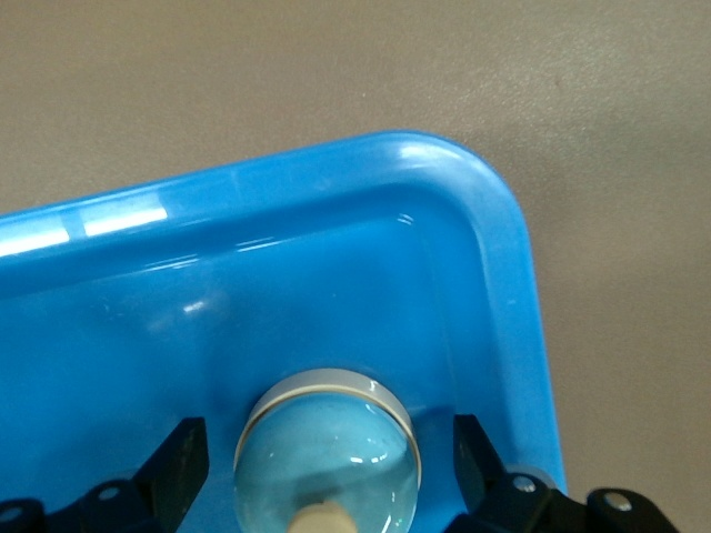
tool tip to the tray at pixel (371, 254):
7 cm
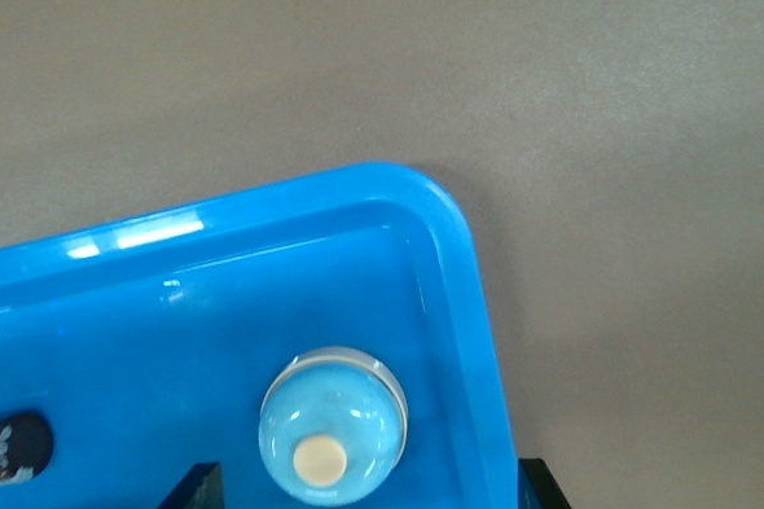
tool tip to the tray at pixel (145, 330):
13 cm
